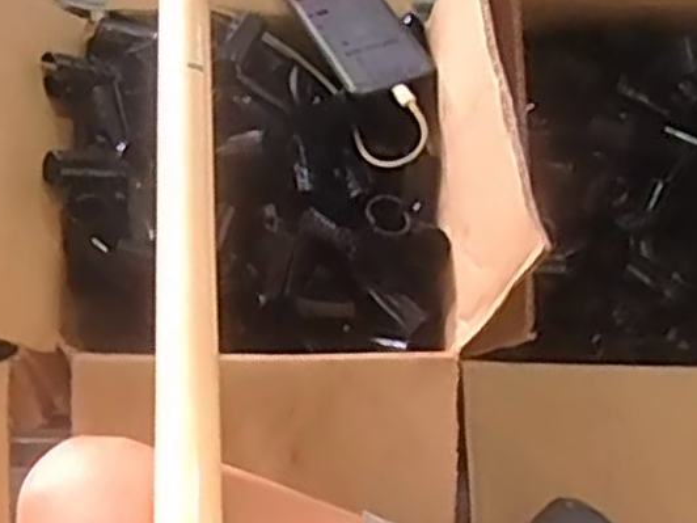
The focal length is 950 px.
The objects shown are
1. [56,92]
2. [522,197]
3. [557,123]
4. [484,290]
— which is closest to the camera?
[522,197]

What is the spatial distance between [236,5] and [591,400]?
0.428m

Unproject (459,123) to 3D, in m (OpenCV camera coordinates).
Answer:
(0.078, -0.098, 0.696)

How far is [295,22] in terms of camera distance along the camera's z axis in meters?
0.786

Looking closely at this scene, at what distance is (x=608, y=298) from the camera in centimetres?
82.1

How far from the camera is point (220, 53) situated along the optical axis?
2.370 ft

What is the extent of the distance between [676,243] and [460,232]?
25.3 cm

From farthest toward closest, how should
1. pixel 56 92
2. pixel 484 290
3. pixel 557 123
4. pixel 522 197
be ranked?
pixel 557 123 > pixel 56 92 > pixel 484 290 > pixel 522 197

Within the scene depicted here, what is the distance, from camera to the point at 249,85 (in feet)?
2.382

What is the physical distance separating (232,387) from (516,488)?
0.233 metres

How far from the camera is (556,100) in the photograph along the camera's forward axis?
80.9 centimetres

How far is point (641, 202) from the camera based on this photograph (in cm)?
84.5

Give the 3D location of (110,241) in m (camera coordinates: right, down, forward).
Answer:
(-0.176, -0.015, 0.691)

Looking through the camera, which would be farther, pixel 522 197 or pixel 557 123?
pixel 557 123

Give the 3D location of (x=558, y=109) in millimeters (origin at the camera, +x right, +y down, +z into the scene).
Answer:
(171, -125, 808)

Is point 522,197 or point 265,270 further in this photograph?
point 265,270

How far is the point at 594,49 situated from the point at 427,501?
425 millimetres

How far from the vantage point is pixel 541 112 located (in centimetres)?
81.5

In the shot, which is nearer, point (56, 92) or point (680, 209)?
point (56, 92)

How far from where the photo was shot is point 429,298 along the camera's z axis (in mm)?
713

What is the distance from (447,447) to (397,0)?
0.379 metres

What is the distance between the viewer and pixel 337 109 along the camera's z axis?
30.55 inches

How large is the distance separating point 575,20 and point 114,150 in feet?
1.373
